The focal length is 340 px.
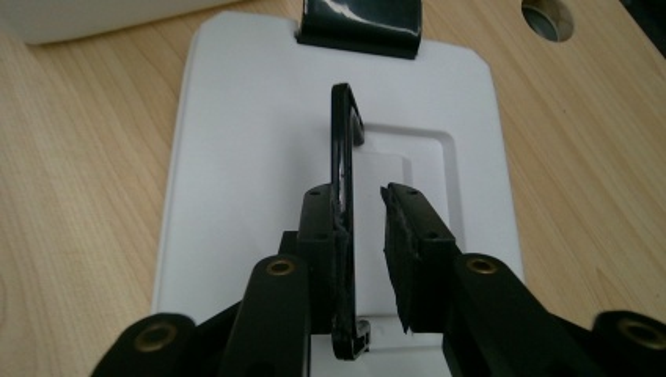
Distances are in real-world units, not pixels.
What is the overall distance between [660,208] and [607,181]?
47 mm

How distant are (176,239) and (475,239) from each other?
0.147 metres

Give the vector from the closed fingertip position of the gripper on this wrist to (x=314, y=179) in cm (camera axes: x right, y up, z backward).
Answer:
(-1.7, 1.1, -5.7)

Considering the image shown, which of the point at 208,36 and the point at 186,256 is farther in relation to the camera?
the point at 208,36

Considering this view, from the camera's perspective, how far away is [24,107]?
0.173 m

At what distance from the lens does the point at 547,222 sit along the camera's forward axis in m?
0.228

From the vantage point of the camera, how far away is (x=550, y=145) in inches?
9.71

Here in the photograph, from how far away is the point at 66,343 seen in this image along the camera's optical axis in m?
0.152

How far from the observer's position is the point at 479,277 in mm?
67

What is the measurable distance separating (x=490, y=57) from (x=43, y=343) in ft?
1.045

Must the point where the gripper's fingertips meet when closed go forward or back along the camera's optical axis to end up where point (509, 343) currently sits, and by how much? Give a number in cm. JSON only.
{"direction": "back", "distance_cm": 6.1}

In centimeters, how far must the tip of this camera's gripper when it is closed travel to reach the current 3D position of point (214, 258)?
7.5

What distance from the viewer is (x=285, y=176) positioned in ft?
0.545

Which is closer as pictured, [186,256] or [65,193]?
[186,256]

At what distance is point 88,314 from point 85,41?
0.147 m

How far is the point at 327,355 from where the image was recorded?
0.468 ft

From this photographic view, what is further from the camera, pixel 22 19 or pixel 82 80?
pixel 82 80

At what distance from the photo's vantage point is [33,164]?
16.8 centimetres

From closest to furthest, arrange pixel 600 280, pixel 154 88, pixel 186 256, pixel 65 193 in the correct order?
pixel 186 256 < pixel 65 193 < pixel 154 88 < pixel 600 280

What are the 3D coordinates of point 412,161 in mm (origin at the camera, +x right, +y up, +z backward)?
(44, 15, -189)

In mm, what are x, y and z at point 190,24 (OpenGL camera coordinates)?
(-87, 100, -207)

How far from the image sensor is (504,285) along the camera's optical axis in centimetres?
6.4

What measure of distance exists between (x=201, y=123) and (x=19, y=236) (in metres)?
0.099

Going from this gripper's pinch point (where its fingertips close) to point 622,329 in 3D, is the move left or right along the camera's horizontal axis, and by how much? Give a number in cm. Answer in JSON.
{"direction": "right", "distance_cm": 3.9}

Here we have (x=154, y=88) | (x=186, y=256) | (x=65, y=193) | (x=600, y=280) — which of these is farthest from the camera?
(x=600, y=280)

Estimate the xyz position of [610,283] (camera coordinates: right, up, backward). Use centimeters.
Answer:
(18.5, -6.4, -22.6)

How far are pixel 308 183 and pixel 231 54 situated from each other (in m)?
0.079
